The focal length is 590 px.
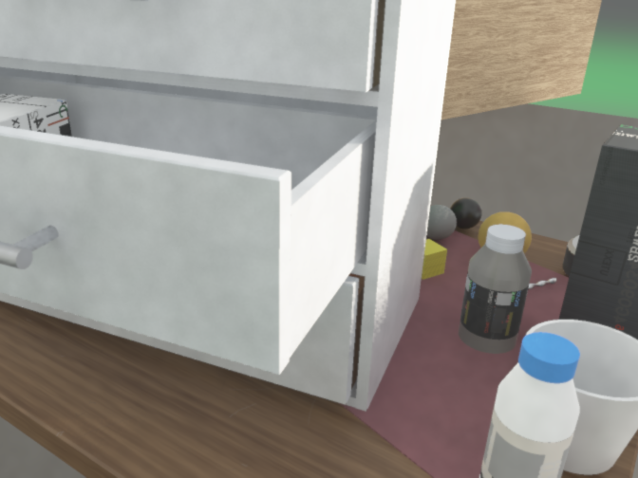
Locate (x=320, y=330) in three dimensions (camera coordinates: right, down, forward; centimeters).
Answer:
(0.1, 6.6, 43.2)

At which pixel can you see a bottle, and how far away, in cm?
(496, 292), 50.9 cm

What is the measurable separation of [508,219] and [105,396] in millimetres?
452

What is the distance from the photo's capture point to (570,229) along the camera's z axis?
273.4 cm

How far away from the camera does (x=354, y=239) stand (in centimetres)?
39.4

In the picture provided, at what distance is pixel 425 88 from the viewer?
443mm

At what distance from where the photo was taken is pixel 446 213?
2.349 feet

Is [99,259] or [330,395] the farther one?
[330,395]

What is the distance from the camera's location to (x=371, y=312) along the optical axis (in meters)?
0.423

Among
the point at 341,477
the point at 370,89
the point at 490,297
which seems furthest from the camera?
the point at 490,297

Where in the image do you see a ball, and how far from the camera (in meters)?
[440,222], 0.713 meters

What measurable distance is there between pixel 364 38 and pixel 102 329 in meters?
0.348

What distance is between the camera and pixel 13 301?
0.554 meters

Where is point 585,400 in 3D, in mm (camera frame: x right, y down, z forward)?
(164, 100, 378)

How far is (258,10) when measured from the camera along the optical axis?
351mm

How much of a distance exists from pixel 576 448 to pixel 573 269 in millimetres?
148

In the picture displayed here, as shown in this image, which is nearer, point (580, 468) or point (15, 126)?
point (580, 468)

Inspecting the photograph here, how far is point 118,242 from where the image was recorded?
30.2 centimetres

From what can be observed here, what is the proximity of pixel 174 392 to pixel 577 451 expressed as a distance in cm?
29.7
